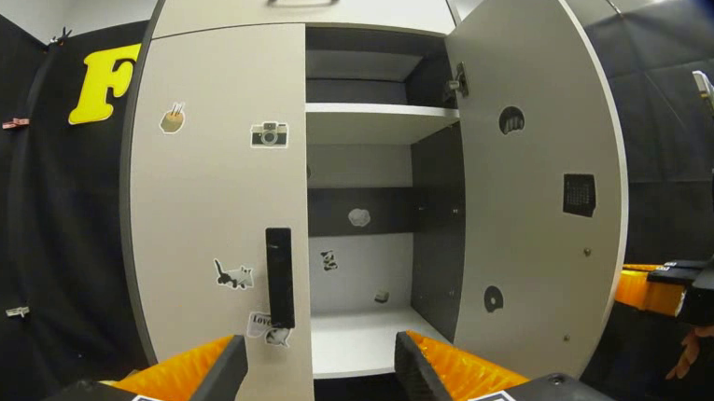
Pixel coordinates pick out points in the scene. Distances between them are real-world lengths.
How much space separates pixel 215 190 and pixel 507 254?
399mm

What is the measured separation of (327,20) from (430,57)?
0.786 ft

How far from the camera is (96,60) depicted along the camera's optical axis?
60.3 centimetres

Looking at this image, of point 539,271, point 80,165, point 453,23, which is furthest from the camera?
point 80,165

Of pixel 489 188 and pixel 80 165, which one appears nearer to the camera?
pixel 489 188

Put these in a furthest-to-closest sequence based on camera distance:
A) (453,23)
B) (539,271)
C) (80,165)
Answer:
(80,165) → (453,23) → (539,271)

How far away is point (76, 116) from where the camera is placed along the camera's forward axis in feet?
1.947

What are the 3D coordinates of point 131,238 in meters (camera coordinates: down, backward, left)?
(0.063, -0.331, 0.316)

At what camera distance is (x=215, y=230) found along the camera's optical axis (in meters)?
0.358

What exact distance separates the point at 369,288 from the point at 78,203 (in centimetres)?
90.6

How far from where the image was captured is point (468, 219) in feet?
1.536

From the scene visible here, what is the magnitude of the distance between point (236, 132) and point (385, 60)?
371 millimetres

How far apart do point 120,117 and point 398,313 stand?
3.290ft

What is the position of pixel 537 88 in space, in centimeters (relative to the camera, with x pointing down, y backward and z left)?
(-14.3, -27.6, -21.2)

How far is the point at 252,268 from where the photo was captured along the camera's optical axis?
368 millimetres

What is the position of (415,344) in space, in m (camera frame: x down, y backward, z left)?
(0.080, -0.130, -0.031)

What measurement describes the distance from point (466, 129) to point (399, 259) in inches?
16.99

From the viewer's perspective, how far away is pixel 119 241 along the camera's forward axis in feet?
2.159

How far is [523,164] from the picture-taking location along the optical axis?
1.062 feet

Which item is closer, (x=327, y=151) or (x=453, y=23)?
(x=453, y=23)

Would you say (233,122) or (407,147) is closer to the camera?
(233,122)

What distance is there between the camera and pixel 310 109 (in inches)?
16.09

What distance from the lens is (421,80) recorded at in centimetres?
59.3
